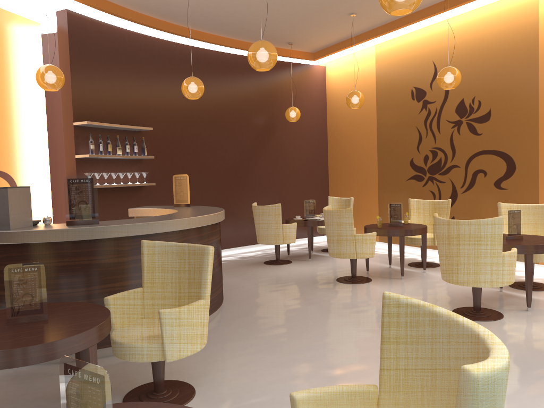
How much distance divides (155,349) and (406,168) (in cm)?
661

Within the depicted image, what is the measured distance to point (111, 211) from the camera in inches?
278

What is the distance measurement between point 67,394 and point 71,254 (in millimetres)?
2770

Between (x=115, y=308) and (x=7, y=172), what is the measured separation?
4112mm

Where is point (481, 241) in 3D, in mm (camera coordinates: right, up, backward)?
(1921, -343, -4318)

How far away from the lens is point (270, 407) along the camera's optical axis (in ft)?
9.73

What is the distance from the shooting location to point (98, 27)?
22.4 feet

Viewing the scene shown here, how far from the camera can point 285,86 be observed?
9.72 m

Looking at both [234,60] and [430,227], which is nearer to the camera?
[430,227]

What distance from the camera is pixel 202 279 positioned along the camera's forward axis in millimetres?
3046

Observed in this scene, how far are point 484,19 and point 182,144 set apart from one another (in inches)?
204

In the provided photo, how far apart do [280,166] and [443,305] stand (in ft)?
17.3

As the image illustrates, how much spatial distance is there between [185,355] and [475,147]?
599 cm

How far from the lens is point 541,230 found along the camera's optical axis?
5906mm

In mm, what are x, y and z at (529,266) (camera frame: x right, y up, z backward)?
(2582, -625, -4717)

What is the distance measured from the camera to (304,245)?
9.70m

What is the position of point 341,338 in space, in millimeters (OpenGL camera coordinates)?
(619, -1188, -4173)

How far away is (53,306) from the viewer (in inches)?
118

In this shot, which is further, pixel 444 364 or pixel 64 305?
pixel 64 305

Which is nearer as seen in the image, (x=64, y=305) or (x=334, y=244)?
(x=64, y=305)

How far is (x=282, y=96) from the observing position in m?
9.69

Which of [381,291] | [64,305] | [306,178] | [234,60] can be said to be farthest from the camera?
[306,178]

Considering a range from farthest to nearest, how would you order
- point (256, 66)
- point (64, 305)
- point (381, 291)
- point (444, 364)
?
point (381, 291) → point (256, 66) → point (64, 305) → point (444, 364)
